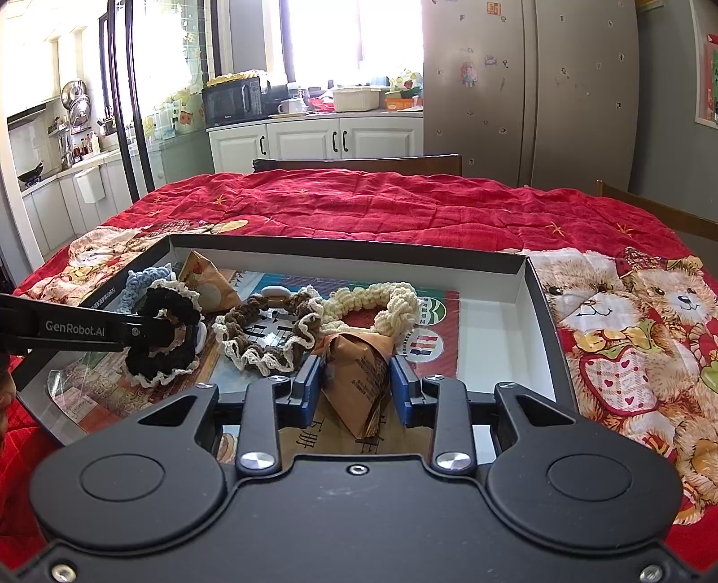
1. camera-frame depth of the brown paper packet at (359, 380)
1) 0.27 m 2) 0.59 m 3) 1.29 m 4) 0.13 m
4
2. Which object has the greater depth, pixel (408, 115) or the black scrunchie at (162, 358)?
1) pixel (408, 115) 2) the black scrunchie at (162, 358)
1
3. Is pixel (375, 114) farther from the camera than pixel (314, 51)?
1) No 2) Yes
1
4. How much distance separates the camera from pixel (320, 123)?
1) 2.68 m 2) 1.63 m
2
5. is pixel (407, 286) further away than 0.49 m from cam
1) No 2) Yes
1
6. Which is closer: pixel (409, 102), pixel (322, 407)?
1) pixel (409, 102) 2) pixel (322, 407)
2
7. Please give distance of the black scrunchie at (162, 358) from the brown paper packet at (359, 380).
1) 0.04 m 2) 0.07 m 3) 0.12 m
3
